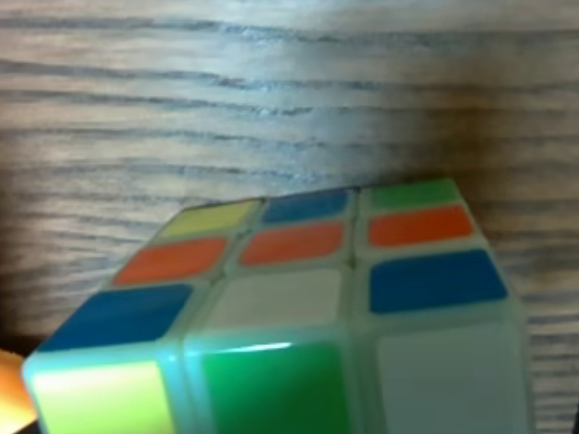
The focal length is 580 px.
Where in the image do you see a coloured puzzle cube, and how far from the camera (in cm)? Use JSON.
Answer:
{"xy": [302, 361], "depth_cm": 6.1}

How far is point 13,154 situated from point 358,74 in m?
0.070

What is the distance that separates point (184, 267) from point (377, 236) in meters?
0.028

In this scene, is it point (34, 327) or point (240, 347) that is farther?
point (34, 327)

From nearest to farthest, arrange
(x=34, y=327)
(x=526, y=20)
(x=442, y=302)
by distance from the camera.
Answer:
(x=442, y=302) → (x=526, y=20) → (x=34, y=327)

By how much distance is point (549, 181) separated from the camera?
0.107m

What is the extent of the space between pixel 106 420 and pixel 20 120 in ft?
0.241

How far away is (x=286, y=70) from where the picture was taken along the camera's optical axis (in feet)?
0.353

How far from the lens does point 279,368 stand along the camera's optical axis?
2.43 inches

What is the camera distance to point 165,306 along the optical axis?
0.074 metres

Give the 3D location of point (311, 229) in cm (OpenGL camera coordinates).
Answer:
(0.4, -0.2, -9.2)

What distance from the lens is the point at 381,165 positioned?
4.35 inches

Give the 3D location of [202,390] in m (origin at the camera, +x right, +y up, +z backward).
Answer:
(-0.009, -0.018, -0.064)

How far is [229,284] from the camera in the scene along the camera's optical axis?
7.6 cm

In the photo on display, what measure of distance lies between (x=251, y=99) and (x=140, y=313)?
0.052 m

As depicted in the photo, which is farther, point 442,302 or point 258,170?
point 258,170

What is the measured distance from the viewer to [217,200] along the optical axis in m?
0.118

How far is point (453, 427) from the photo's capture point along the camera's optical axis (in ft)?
0.197
